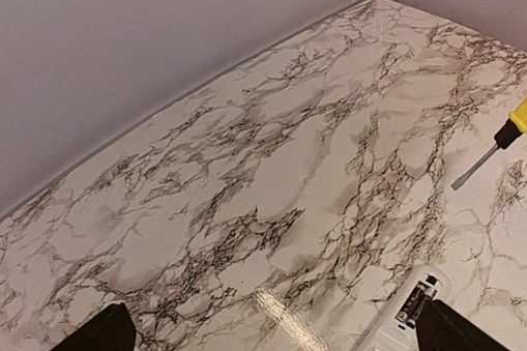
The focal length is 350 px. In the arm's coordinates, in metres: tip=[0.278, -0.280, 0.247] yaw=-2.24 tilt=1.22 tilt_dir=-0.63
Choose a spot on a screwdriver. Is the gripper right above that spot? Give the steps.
Screwdriver: at (509, 133)
Where the gripper would land: below the image
Error right in the image ~ 0.155 m
Error up in the image ~ 0.117 m
Image right, in the arm's axes = (cos(yaw), sin(yaw)) = (cos(-2.24), sin(-2.24)) = (-0.620, -0.784)
Image up, in the arm's axes = (-sin(yaw), cos(yaw)) = (0.784, -0.620)
Move = error right * image right + error up * image up = 0.155 * (-0.620, -0.784) + 0.117 * (0.784, -0.620) = (-0.004, -0.194) m
New position = tip + move = (0.278, -0.280) + (-0.004, -0.194) = (0.274, -0.474) m
Length of the move = sqrt((-0.004)**2 + (-0.194)**2) = 0.194 m
Lined up (within 0.02 m)? 0.194 >= 0.02, so no
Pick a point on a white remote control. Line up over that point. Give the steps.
White remote control: at (387, 346)
Where the gripper would land: below the image
Error right in the image ~ 0.072 m
Error up in the image ~ 0.033 m
Image right, in the arm's axes = (cos(yaw), sin(yaw)) = (cos(-2.24), sin(-2.24)) = (-0.620, -0.784)
Image up, in the arm's axes = (-sin(yaw), cos(yaw)) = (0.784, -0.620)
Move = error right * image right + error up * image up = 0.072 * (-0.620, -0.784) + 0.033 * (0.784, -0.620) = (-0.019, -0.077) m
New position = tip + move = (0.278, -0.280) + (-0.019, -0.077) = (0.259, -0.357) m
Length of the move = sqrt((-0.019)**2 + (-0.077)**2) = 0.079 m
Lined up to begin with (within 0.02 m)? 0.079 >= 0.02, so no
